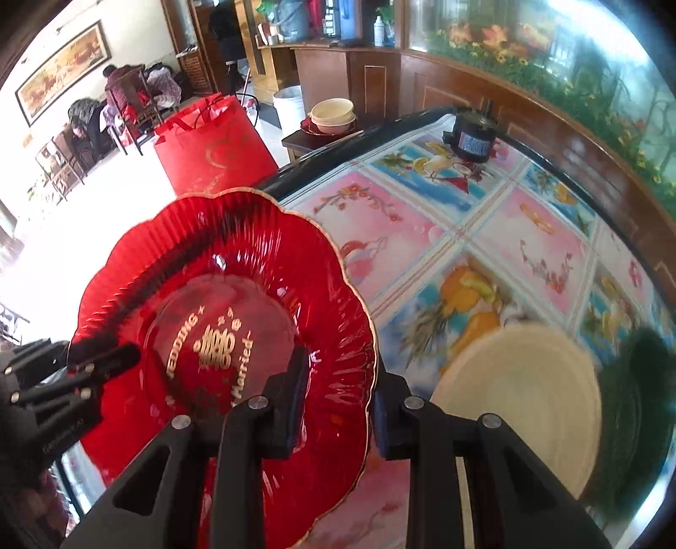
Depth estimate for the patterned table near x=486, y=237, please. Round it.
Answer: 21 centimeters
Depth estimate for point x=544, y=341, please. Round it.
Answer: 12 centimeters
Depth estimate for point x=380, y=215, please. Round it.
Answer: 23 centimeters
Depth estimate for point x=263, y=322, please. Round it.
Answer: 15 centimeters
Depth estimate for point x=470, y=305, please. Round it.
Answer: 18 centimeters
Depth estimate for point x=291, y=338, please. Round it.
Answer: 15 centimeters
